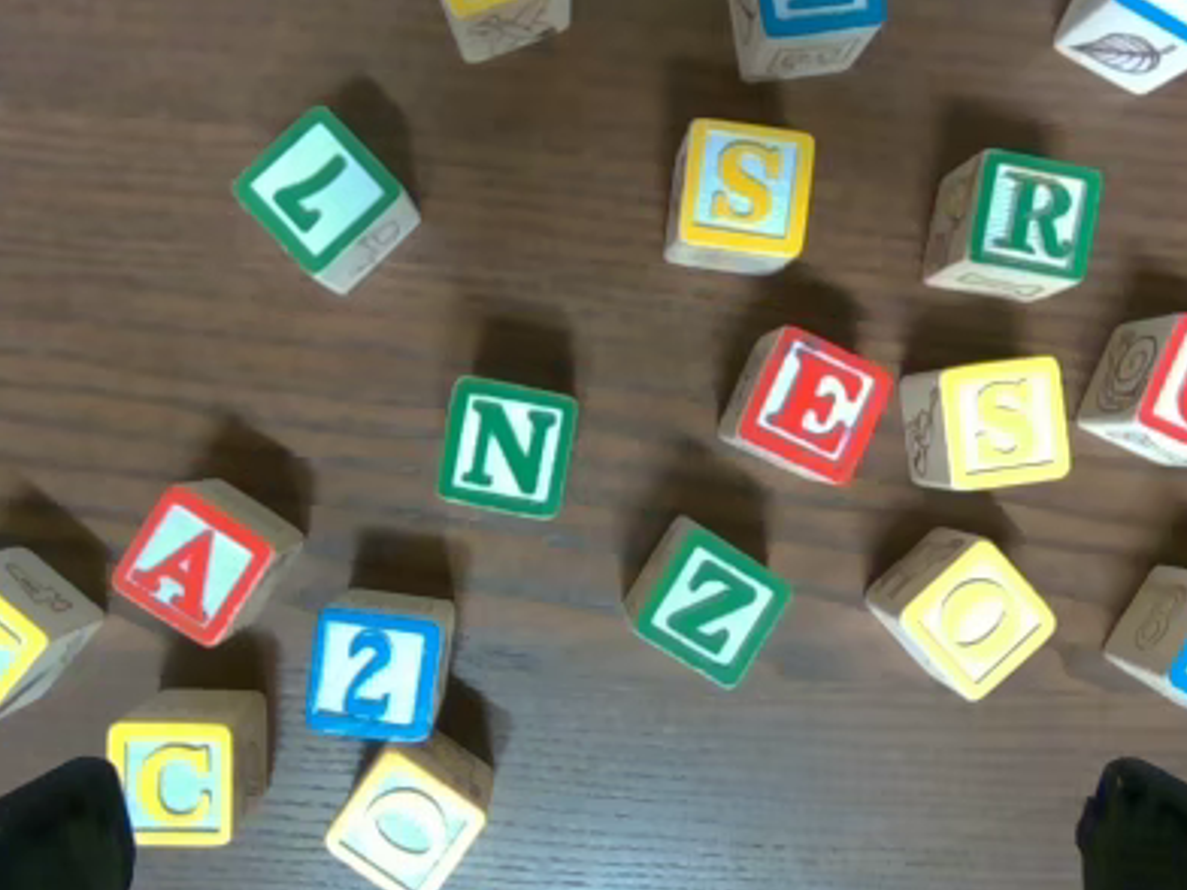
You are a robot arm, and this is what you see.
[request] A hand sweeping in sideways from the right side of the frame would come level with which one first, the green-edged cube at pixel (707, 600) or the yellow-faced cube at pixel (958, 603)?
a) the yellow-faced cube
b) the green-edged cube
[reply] a)
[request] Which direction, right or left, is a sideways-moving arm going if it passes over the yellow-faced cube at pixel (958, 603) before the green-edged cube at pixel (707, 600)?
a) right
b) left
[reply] b)
